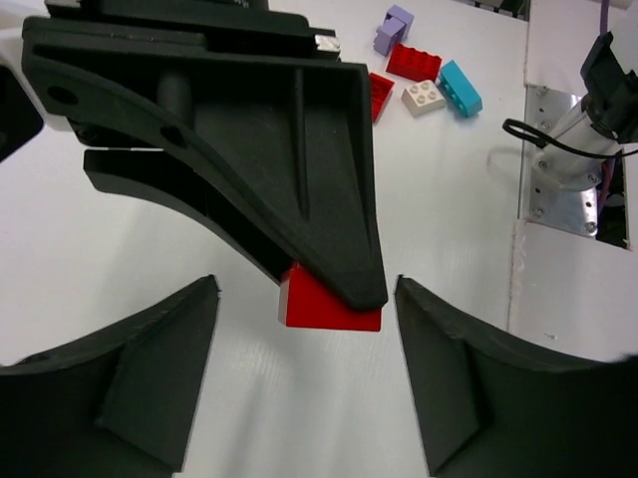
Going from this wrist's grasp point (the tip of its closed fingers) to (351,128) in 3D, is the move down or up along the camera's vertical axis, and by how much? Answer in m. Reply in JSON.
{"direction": "up", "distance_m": 0.057}

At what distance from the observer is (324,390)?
347mm

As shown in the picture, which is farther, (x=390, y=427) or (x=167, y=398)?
(x=390, y=427)

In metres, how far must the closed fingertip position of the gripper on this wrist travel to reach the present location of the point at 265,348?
0.226

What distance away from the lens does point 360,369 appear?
1.171 ft

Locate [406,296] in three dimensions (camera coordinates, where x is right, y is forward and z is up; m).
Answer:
(0.029, 0.135, -0.020)

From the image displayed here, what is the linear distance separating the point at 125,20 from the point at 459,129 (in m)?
0.429

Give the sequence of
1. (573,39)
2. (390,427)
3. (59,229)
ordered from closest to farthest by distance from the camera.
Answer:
(390,427), (59,229), (573,39)

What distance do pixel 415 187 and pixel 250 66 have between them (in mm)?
339

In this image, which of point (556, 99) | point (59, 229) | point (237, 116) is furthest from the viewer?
point (556, 99)

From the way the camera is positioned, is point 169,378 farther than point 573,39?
No

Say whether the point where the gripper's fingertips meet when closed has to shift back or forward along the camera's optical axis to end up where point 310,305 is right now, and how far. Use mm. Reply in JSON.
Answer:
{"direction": "back", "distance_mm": 25}

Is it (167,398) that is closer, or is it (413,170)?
(167,398)

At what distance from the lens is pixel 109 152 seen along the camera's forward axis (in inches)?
6.18

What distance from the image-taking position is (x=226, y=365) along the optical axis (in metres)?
0.347

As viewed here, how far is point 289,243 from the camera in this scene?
12.2cm

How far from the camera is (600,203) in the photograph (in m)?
0.448

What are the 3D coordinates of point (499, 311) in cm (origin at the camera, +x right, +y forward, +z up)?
(17.8, 39.1, -7.2)

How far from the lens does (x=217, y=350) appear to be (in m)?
0.351

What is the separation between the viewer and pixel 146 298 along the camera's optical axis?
362mm

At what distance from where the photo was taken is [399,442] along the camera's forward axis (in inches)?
13.27

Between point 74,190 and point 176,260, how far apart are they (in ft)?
0.436

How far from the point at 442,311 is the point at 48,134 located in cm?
46.8

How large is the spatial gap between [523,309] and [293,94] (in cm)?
35.8

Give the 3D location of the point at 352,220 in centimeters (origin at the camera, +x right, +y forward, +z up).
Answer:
(1.0, 12.8, 0.6)

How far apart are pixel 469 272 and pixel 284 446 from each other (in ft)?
0.800

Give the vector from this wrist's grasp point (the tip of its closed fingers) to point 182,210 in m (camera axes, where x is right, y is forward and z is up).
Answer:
(-0.052, 0.016, 0.031)
